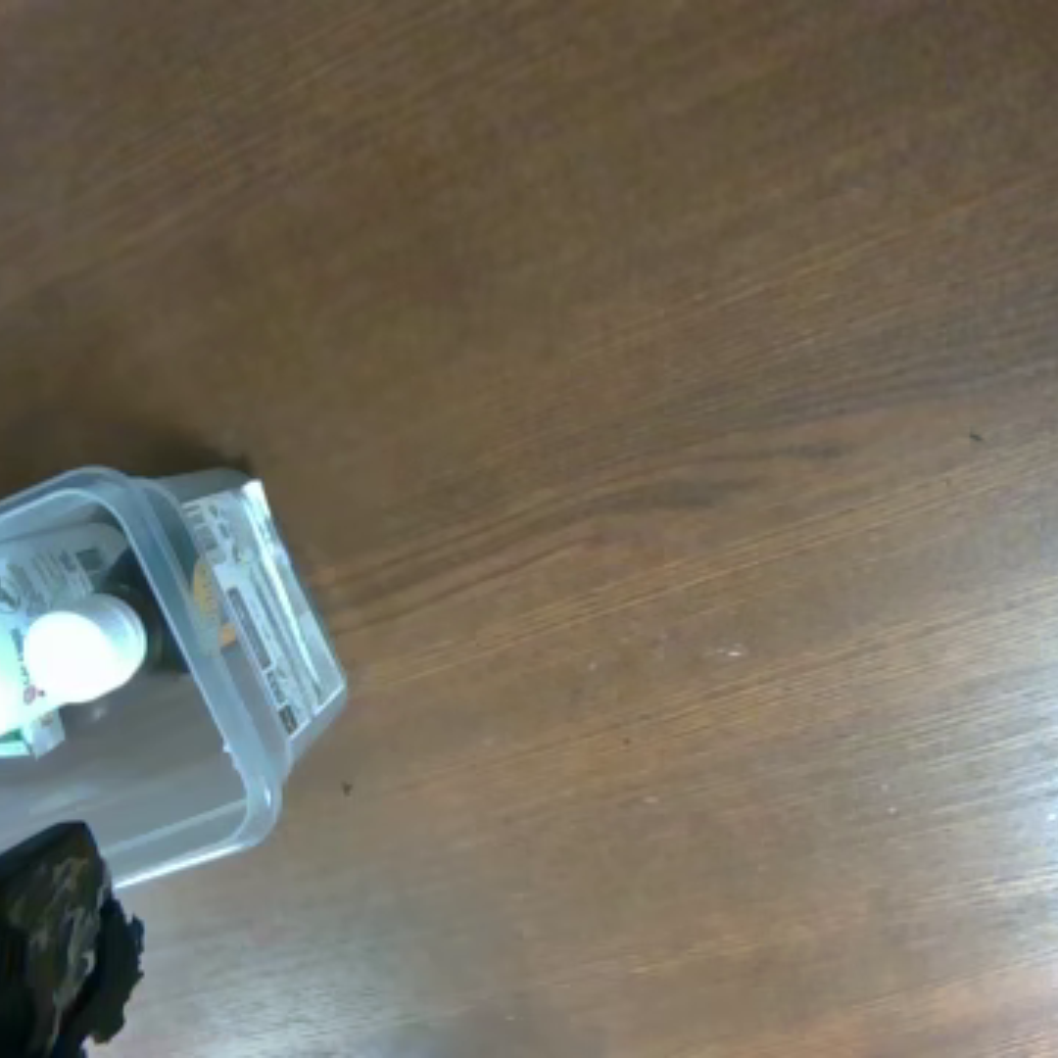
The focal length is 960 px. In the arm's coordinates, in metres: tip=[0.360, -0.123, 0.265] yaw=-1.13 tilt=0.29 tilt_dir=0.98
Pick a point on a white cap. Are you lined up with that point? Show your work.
White cap: pixel (83, 645)
Where the gripper would land: (677, 491)
Gap right in the picture ≈ -0.171 m
Gap up in the picture ≈ -0.035 m
Picture right, in the arm's axes = (cos(yaw), sin(yaw)) = (cos(-1.13), sin(-1.13)) = (0.427, -0.904)
Picture up, in the arm's axes = (-sin(yaw), cos(yaw)) = (0.904, 0.427)
Move = gap right · picture right + gap up · picture up = -0.171 · (0.427, -0.904) + (-0.035) · (0.904, 0.427) = (-0.105, 0.140) m
New position = tip + move = (0.360, -0.123) + (-0.105, 0.140) = (0.255, 0.017) m
Distance to move = √((-0.105)² + 0.140²) = 0.175 m
Lined up (within 0.02 m)? 0.175 ≥ 0.02, so no
